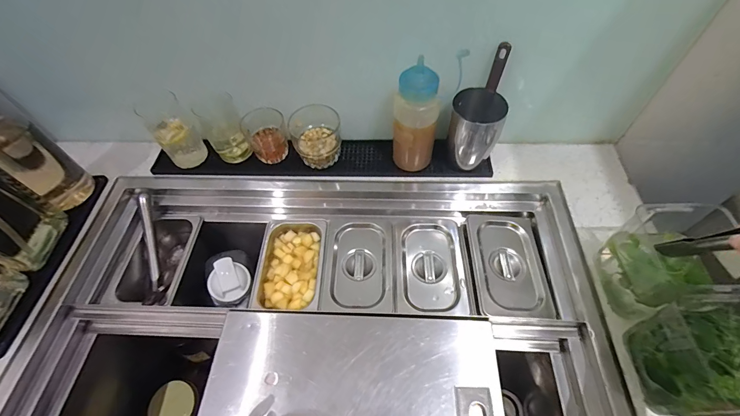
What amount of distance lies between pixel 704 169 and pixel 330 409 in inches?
30.32

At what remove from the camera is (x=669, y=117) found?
0.586m

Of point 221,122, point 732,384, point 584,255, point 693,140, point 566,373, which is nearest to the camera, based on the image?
point 732,384

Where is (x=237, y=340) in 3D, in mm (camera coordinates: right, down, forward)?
(-168, 168, 437)

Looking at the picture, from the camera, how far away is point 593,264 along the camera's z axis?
483 millimetres

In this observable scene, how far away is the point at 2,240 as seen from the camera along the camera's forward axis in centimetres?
49.7

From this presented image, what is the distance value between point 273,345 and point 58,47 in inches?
15.00

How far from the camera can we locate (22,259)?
496 millimetres

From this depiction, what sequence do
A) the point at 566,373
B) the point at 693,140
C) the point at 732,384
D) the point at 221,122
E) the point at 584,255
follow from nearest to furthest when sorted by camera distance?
1. the point at 732,384
2. the point at 566,373
3. the point at 584,255
4. the point at 221,122
5. the point at 693,140

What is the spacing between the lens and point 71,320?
49.2cm

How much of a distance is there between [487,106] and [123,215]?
0.618m

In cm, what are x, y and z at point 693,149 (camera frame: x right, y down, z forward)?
(58.0, -10.5, 62.1)

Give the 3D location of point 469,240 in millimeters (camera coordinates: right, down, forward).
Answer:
(156, 51, 543)

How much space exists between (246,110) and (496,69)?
39.0 centimetres

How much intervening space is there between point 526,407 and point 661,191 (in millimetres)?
490

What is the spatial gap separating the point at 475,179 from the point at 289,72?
15.54 inches

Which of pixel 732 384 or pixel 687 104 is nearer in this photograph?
pixel 732 384

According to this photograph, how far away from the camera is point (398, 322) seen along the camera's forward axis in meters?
0.454

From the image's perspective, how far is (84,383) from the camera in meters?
0.591

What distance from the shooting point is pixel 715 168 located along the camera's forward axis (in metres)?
0.636

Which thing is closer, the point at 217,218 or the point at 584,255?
the point at 584,255

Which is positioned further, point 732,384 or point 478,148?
point 478,148

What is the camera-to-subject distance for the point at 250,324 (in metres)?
0.443
